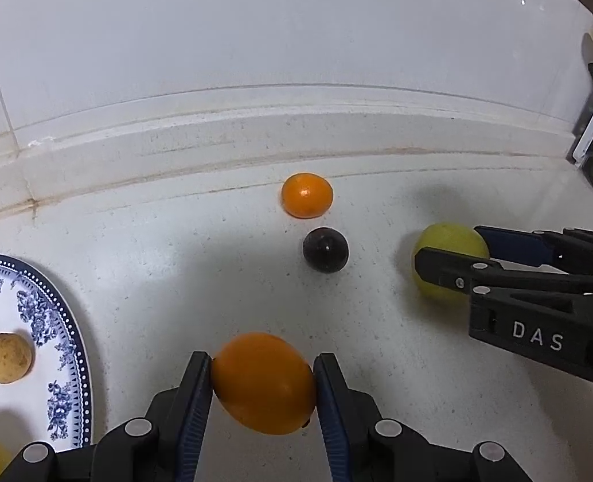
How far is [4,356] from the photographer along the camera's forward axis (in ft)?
0.385

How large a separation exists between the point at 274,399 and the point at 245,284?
0.106 metres

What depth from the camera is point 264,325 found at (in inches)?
7.13

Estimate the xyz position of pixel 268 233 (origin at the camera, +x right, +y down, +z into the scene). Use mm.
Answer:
(-18, -5, 229)

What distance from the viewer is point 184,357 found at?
0.161 metres

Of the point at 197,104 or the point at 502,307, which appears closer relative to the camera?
the point at 502,307

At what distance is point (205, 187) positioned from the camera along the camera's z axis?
254 mm

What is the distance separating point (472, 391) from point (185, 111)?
0.263 meters

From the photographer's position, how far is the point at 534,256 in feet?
0.555

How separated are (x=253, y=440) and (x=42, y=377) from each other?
108mm

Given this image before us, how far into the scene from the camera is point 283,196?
23.4cm

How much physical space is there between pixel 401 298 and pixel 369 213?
75 mm

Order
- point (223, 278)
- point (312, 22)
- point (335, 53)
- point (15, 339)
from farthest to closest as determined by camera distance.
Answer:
point (335, 53)
point (312, 22)
point (223, 278)
point (15, 339)

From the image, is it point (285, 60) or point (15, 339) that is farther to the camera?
point (285, 60)

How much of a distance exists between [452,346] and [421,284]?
0.137ft

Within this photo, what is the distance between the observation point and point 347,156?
12.12 inches

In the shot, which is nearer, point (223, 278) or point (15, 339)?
point (15, 339)

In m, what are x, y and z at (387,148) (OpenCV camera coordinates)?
(0.087, -0.088, 0.319)

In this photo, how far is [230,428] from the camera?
0.140m

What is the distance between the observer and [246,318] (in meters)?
0.183

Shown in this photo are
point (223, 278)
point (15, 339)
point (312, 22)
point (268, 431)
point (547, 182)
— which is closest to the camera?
point (268, 431)

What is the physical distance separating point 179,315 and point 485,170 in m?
0.340

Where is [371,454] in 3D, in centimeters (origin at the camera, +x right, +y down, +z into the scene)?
(1.8, 4.8, 6.9)
